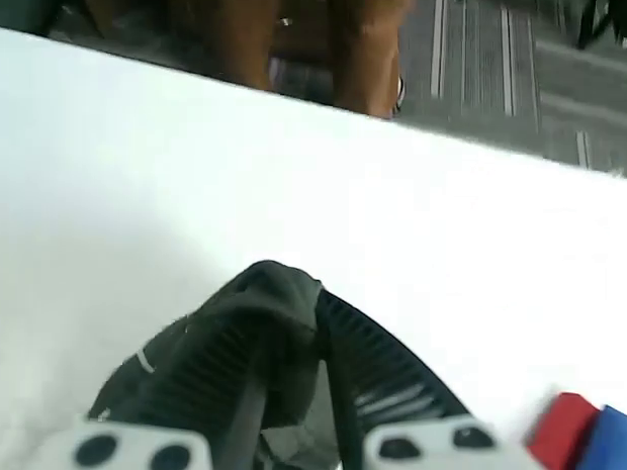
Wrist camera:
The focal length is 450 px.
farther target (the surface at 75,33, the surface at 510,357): surface at 75,33
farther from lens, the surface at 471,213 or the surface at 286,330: surface at 471,213
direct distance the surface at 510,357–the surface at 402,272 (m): 0.093
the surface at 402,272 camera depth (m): 0.327
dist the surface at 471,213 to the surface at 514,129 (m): 1.011
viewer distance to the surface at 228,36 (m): 0.932
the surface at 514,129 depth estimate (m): 1.231
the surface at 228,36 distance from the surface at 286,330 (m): 0.929
